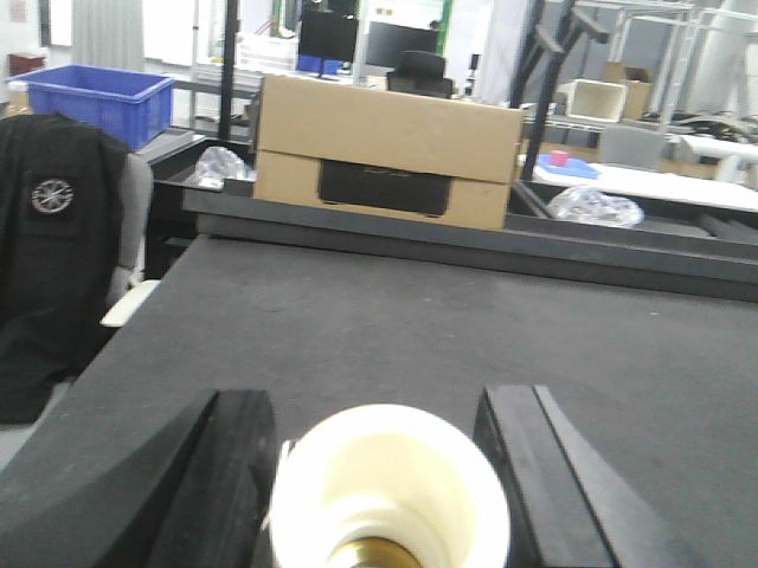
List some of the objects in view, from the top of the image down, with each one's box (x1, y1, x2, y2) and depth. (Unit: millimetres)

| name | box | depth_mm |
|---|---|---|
| blue plastic crate | [12, 65, 174, 150] | 1477 |
| cardboard box | [255, 76, 522, 230] | 1002 |
| clear plastic bag | [187, 147, 252, 189] | 1474 |
| gray chair | [0, 154, 153, 471] | 1156 |
| clear plastic bag | [547, 186, 644, 228] | 1744 |

